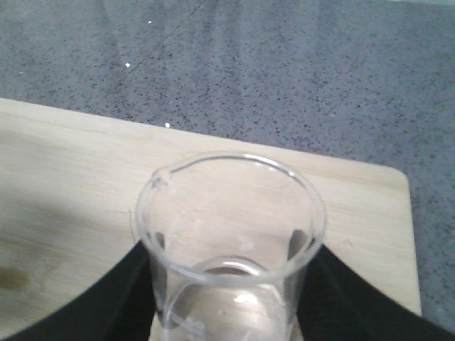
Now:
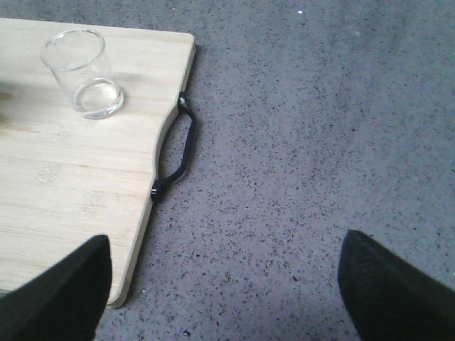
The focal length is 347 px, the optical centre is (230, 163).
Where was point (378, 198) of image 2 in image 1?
out of view
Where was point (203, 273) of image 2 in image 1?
out of view
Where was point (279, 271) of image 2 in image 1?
out of view
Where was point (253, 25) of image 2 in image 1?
out of view
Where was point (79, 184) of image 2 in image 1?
out of view
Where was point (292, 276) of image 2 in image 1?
out of view
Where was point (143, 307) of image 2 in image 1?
out of view
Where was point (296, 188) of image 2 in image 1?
out of view
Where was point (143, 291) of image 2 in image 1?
out of view
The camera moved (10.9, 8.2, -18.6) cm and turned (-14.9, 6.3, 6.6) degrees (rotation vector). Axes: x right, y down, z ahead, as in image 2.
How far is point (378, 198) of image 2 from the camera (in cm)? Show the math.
Match in image 1: out of view, so can't triangulate
Depth ≈ 28.6 cm
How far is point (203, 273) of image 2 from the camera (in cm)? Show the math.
Match in image 1: out of view, so can't triangulate
Depth ≈ 25.4 cm
